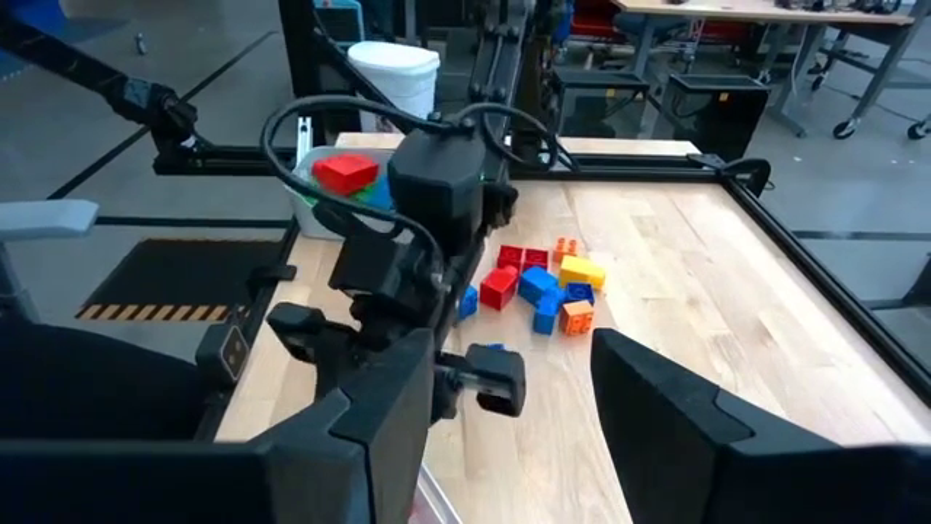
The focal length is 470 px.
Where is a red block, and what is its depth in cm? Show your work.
Location: (499, 284)
Opposite edges: (488, 306), (509, 266)
Apparent size = sqrt((509 - 488)^2 + (306 - 266)^2) = 45 px
Real size ≈ 5.7 cm
Distance from the camera = focal length * real size / apparent size = 470 * 5.7 / 45 = 59.5 cm
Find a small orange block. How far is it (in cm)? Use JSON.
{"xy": [576, 315], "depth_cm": 53.7}
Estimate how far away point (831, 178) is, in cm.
274.0
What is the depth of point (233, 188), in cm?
243.5
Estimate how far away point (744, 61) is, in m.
3.785
